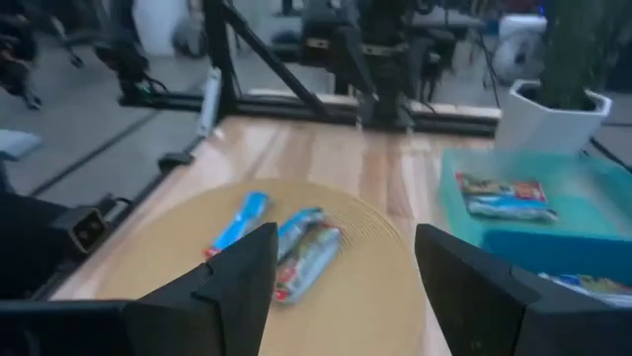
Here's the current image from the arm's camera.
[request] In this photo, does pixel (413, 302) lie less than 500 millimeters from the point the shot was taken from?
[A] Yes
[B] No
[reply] A
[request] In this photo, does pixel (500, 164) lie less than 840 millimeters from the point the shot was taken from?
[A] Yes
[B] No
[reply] A
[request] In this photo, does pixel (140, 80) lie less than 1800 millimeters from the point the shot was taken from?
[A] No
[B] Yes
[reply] B
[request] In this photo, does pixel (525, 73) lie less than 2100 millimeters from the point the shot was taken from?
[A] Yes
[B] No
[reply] B
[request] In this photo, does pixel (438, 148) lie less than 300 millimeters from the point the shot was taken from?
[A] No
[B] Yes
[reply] A
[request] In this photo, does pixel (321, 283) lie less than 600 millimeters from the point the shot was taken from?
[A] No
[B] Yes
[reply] B
